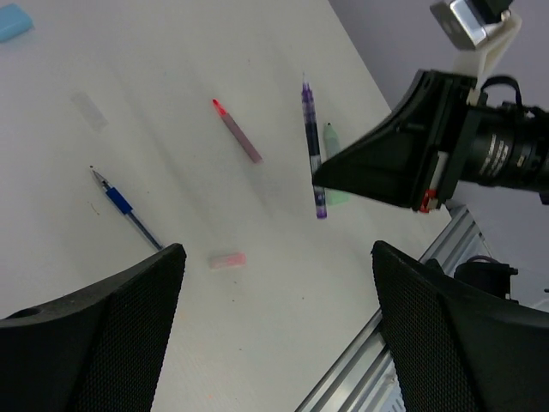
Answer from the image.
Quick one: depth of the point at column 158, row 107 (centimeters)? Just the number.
39.9
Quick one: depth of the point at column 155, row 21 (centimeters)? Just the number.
43.2
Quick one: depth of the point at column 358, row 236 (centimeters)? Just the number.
52.4
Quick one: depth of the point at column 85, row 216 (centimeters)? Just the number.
32.3
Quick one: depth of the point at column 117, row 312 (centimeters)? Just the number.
8.9
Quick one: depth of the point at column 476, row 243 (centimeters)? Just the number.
71.7
